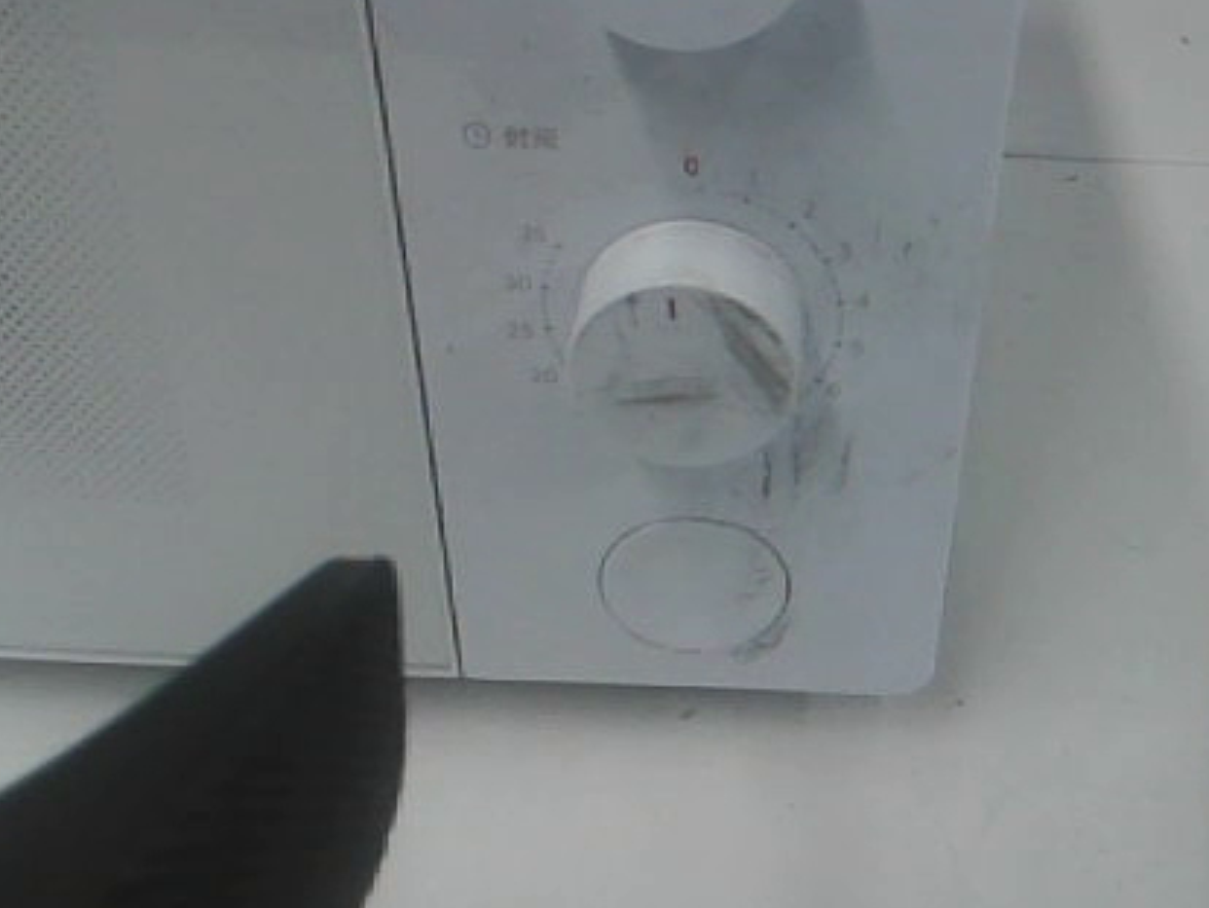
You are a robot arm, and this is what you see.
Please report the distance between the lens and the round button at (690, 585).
Looks like 27.3 cm.

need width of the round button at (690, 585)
Just about 3.5 cm.

